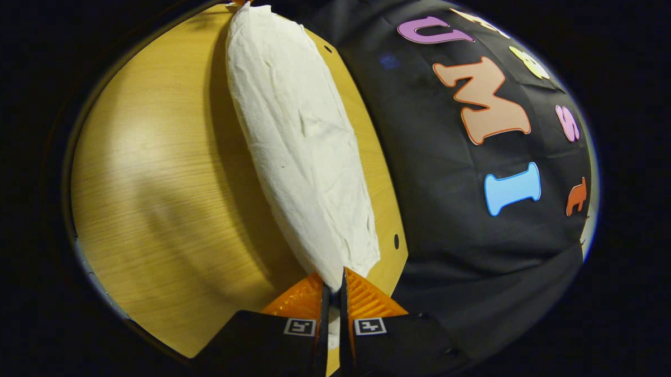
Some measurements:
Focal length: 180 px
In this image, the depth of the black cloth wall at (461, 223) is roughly 0.524 metres.
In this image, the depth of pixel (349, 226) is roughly 0.300 metres.
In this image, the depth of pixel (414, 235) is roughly 0.663 metres.
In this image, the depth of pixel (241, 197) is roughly 0.151 metres.
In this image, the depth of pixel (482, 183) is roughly 0.461 metres.
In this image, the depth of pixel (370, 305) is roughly 0.081 metres.
